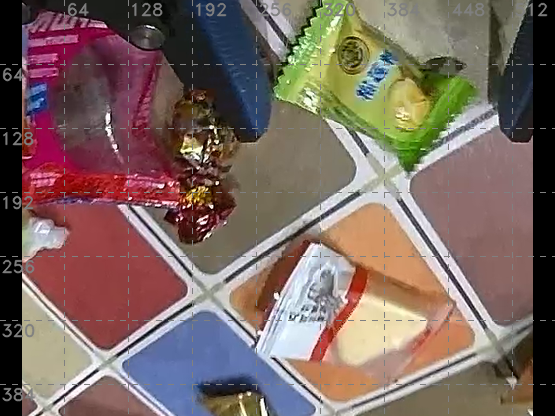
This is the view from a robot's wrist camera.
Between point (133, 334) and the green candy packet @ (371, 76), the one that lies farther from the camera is point (133, 334).
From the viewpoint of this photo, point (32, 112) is 12.0 cm away.
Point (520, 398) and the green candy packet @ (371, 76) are 12.1 cm apart.
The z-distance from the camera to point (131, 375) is 20.7 cm.
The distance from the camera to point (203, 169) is 13.1 cm.
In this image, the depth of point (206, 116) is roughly 12.5 cm.
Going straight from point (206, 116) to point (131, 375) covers 13.7 cm.
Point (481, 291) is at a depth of 15.1 cm.
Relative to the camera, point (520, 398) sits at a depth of 14.5 cm.
